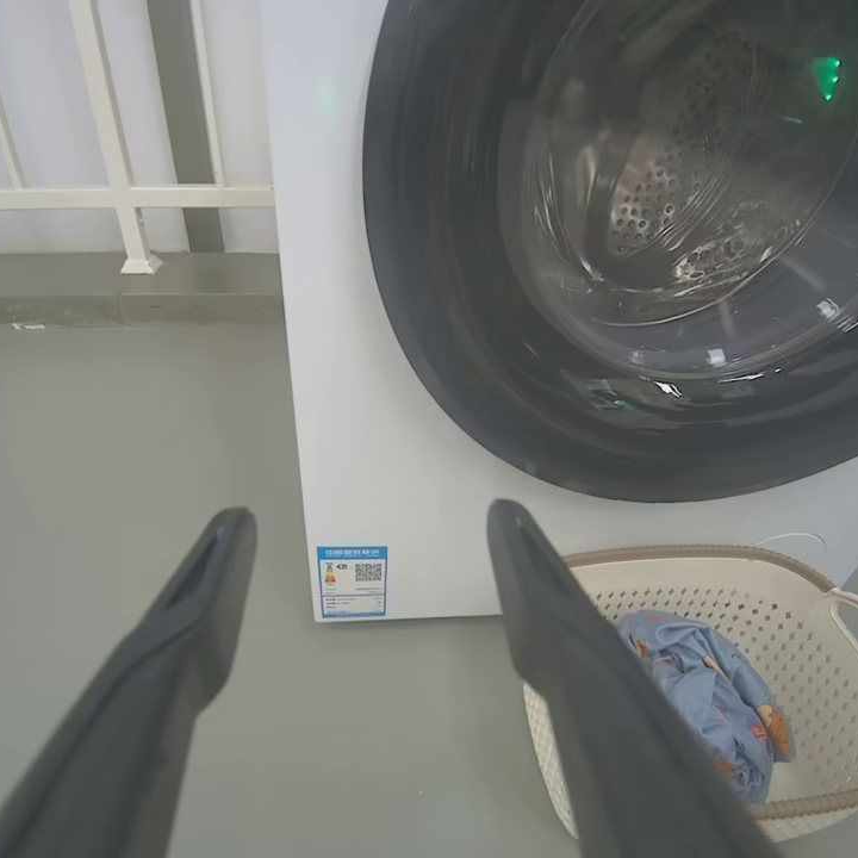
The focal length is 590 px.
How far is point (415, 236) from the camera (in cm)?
34.1
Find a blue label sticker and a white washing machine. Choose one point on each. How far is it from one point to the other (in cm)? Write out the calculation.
Blue label sticker: at (348, 564), depth ~ 52.5 cm
White washing machine: at (688, 230), depth ~ 42.8 cm
Difference across the image ~ 37.0 cm
Depth difference = 52.5 - 42.8 = 9.7 cm
Distance = sqrt(difference across the image**2 + depth difference**2) = sqrt(37.0**2 + 9.7**2) = 38.3 cm
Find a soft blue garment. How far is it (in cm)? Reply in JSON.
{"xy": [719, 698], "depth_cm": 43.4}
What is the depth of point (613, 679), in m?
0.07
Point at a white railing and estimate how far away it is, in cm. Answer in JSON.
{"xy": [126, 198], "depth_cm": 102.8}
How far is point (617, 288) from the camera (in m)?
0.44
